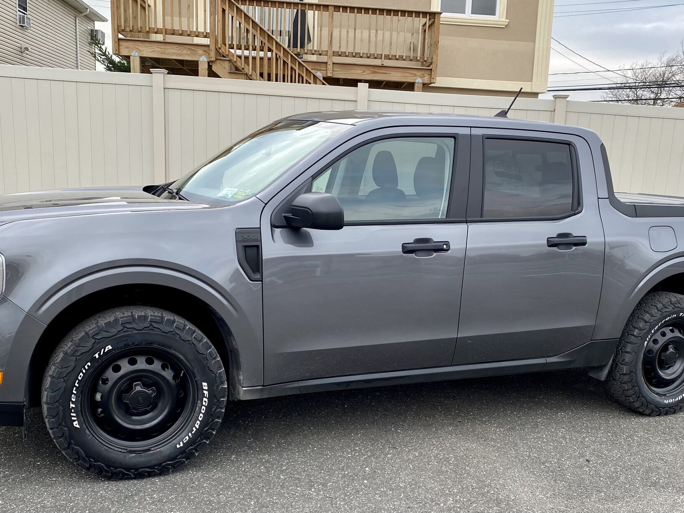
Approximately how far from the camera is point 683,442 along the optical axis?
386 cm

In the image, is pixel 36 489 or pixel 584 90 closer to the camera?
pixel 36 489

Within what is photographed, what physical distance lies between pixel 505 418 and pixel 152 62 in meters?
11.6

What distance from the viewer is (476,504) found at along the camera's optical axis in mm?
3068

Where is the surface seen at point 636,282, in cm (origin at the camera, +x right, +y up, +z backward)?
(179, -16, -400)

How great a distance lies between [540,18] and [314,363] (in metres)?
13.1

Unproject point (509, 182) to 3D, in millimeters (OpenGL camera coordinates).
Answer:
(963, 422, -3807)

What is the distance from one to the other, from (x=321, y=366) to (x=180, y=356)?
0.72 meters

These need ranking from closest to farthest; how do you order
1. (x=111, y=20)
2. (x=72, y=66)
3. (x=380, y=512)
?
(x=380, y=512) < (x=111, y=20) < (x=72, y=66)

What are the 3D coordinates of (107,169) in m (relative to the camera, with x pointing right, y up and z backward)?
(-3.04, 1.13, -8.74)

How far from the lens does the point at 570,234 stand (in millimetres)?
3832

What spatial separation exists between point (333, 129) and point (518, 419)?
2108 millimetres

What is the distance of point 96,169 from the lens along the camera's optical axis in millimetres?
8731

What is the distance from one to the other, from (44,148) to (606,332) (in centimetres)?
734

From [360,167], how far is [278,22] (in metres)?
11.1

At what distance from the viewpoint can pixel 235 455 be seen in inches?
137

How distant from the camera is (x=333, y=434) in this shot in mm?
3796

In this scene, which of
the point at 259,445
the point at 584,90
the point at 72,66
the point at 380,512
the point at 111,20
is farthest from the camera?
the point at 584,90

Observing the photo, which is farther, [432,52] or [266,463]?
[432,52]

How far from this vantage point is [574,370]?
5.18m

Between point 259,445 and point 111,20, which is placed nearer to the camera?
point 259,445

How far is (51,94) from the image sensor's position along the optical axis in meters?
8.53

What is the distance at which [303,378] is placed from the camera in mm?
3434
